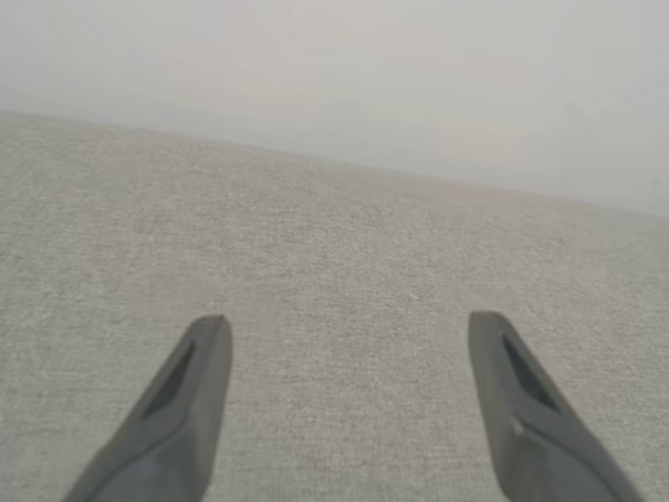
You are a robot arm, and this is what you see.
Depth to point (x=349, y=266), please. around 30.8 centimeters
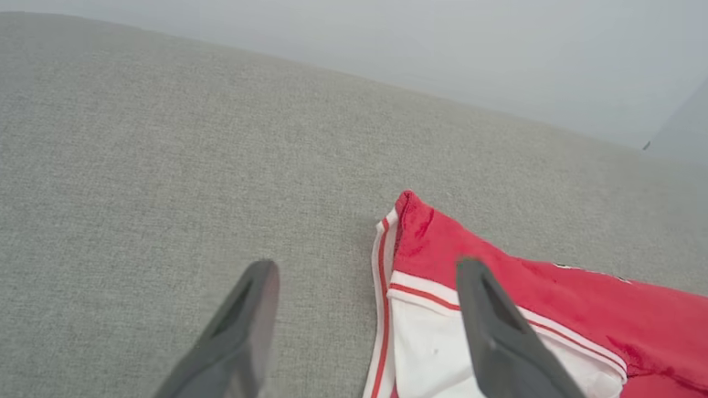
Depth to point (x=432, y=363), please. around 24.3 centimeters
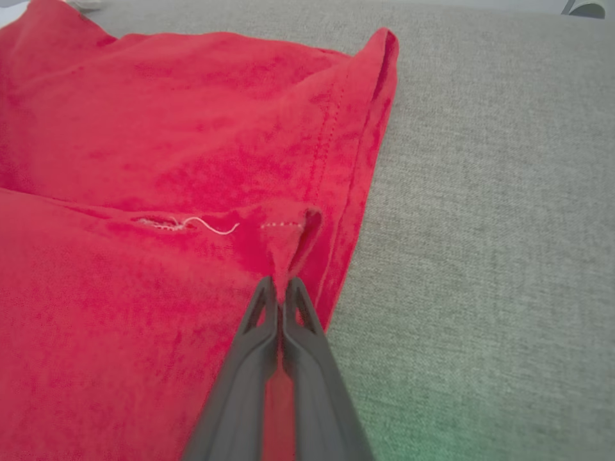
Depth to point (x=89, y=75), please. around 17.9 centimeters
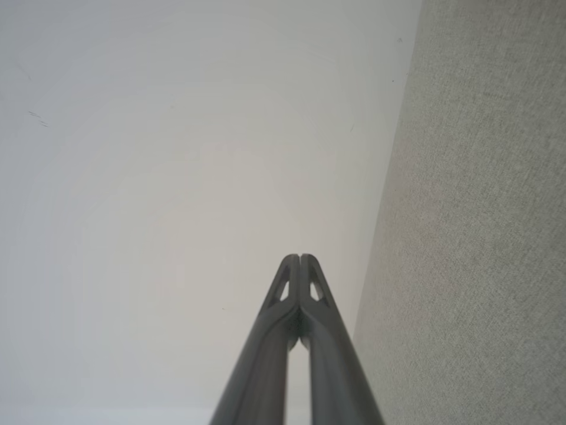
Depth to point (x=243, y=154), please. around 50.5 centimeters
